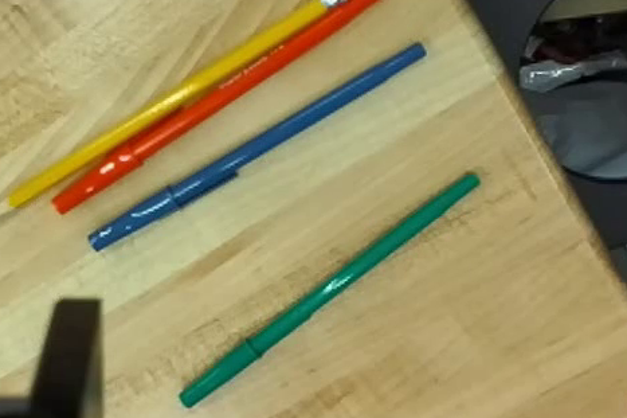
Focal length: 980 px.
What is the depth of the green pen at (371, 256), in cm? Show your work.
Actual size: about 15.4 cm
Opposite edges: (181, 402), (477, 177)
Size in the image = sqrt((477 - 181)^2 + (402 - 177)^2) = 372 px
Depth = focal length * actual size / size in the image = 980 * 15.4 / 372 = 40.6 cm
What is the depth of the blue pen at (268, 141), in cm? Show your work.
Actual size: about 15.1 cm
Opposite edges: (93, 245), (425, 50)
Size in the image = sqrt((425 - 93)^2 + (245 - 50)^2) = 385 px
Depth = focal length * actual size / size in the image = 980 * 15.1 / 385 = 38.4 cm
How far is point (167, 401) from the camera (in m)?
0.429
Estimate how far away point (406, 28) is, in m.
0.378
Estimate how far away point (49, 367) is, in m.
0.132
